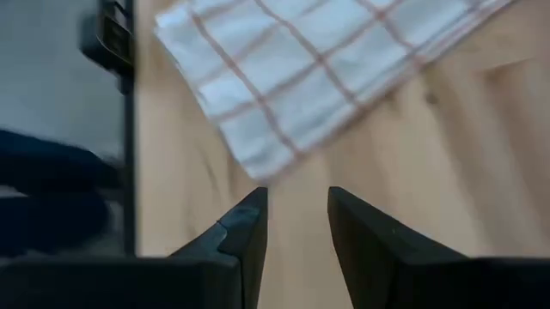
Quick sanity check: pixel 255,69 more than 40 cm out from the camera? Answer yes or no. Answer: no
What's the distance to pixel 440,186 from the camera position, in centimeters? Number only. Answer: 21.4
How far from the camera would you say pixel 546,169 is, in centimeters? Number only. Answer: 20.0
